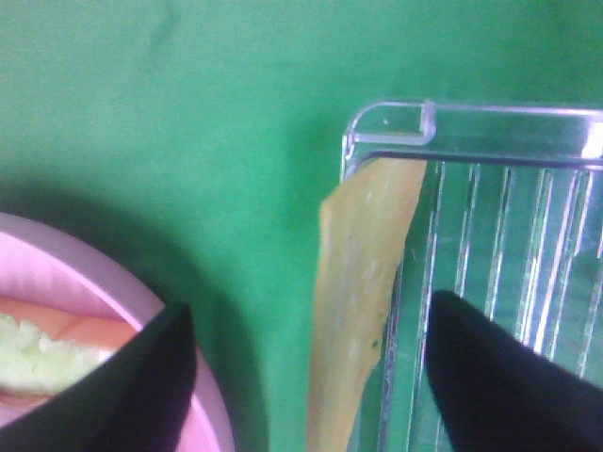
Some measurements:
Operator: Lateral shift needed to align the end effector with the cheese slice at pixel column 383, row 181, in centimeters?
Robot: Close to 2 cm right.
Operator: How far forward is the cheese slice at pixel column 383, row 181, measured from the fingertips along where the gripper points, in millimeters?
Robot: Something like 23 mm.
